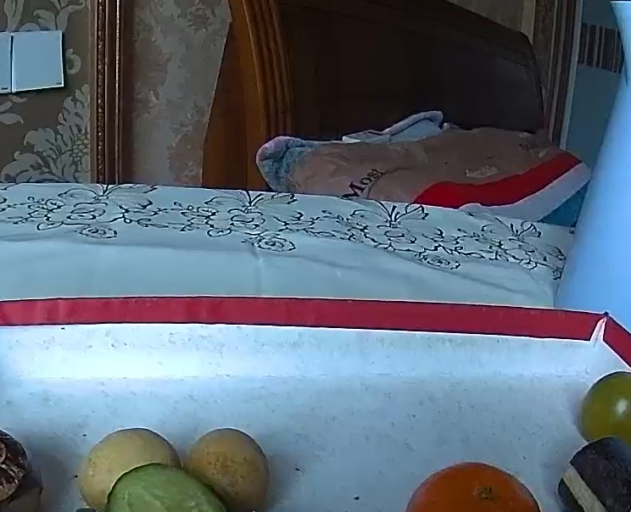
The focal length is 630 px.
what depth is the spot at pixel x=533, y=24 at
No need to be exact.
258 cm.
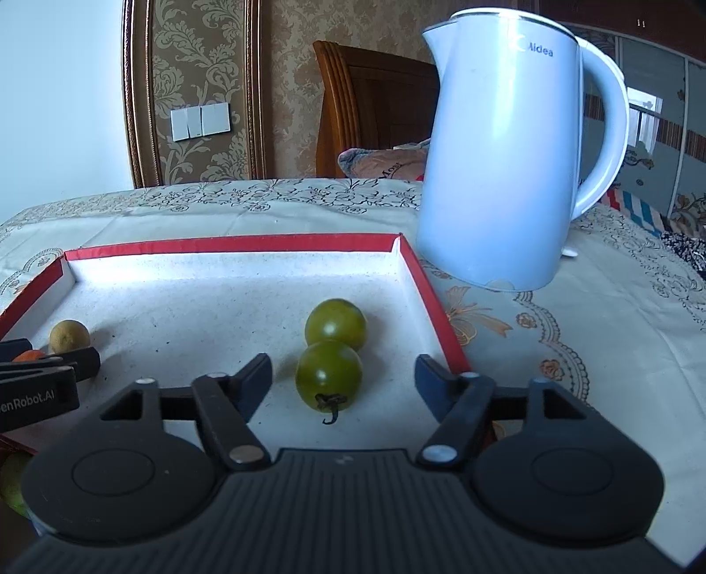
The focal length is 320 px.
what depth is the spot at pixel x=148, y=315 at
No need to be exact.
22 cm.
